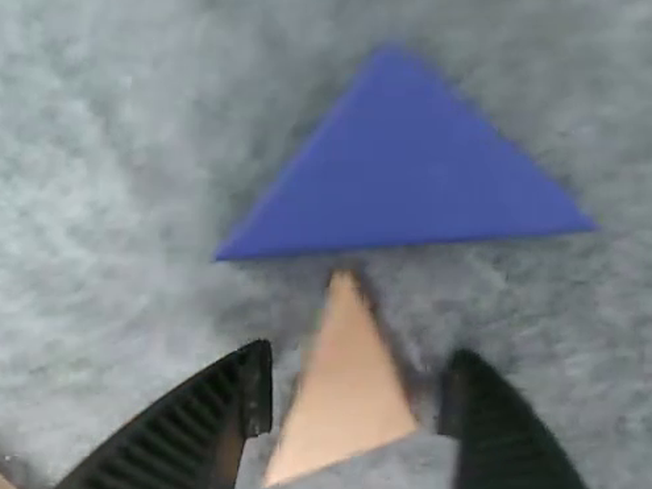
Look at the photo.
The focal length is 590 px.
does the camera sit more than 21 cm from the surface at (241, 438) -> no
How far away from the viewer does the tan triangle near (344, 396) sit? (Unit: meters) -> 0.115 m
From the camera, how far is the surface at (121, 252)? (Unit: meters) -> 0.118 m
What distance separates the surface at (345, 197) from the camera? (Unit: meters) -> 0.104 m
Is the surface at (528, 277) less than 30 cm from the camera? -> yes
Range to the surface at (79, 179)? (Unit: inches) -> 4.5 in
